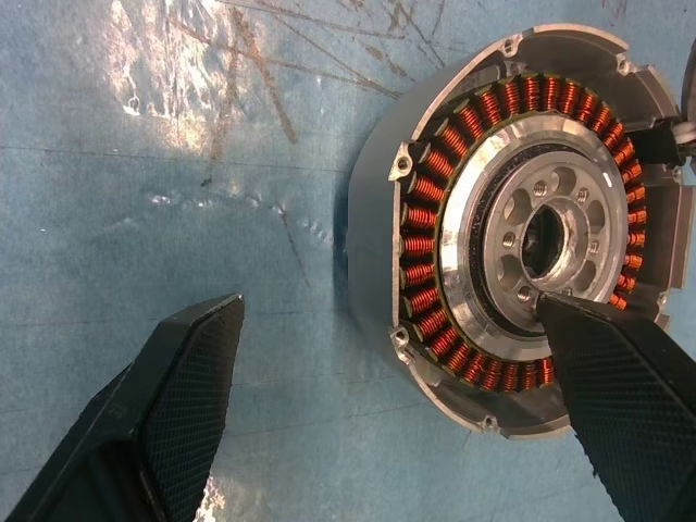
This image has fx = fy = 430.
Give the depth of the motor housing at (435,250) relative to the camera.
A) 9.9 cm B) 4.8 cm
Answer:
A
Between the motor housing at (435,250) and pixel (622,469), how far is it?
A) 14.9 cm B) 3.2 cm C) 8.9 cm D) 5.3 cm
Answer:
D
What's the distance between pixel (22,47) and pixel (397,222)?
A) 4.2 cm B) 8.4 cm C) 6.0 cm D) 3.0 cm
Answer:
B
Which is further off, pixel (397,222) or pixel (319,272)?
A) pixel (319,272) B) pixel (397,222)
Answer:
A
